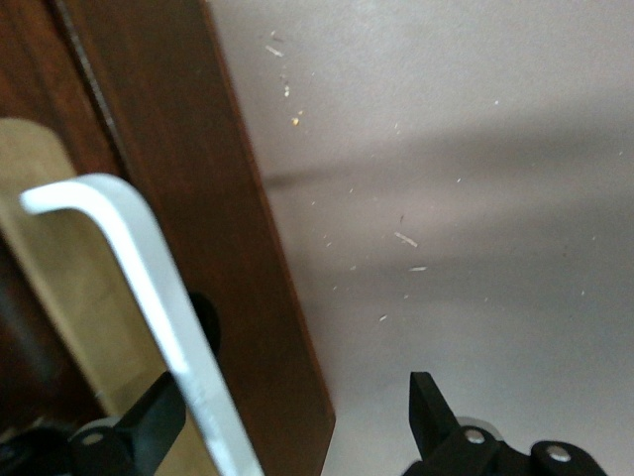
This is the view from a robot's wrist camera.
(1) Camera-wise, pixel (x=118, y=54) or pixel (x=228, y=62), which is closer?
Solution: Pixel (x=118, y=54)
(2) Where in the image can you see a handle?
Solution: (x=149, y=297)
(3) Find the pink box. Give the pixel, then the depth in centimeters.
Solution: Pink box not visible
